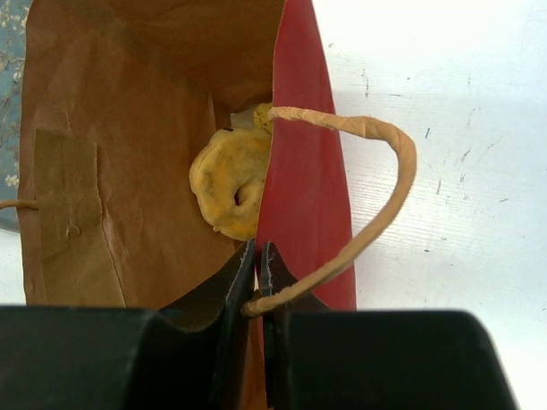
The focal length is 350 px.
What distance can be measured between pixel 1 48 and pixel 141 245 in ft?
1.63

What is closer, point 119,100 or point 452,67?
point 119,100

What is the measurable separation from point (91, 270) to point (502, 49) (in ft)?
1.43

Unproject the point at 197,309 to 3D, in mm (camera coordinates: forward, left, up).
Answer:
(77, 17, -23)

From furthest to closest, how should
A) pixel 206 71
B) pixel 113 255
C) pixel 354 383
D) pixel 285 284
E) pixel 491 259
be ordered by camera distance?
pixel 491 259, pixel 206 71, pixel 113 255, pixel 285 284, pixel 354 383

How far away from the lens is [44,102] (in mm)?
182

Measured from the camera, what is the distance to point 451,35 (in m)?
0.38

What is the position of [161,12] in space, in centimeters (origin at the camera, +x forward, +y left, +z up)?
(23.5, 7.5, 13.0)

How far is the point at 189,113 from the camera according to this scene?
1.064 feet

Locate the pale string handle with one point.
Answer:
(392, 210)

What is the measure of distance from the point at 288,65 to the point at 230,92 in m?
0.21

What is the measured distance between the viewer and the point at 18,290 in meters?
0.49

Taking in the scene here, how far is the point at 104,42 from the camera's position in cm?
22.2

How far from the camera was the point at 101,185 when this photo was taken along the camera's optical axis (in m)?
0.21

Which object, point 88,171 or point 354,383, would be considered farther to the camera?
point 88,171

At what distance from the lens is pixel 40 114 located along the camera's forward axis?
7.07 inches

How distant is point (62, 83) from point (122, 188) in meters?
0.07

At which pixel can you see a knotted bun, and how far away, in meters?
[230, 181], 0.319 meters

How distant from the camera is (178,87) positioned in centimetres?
30.9
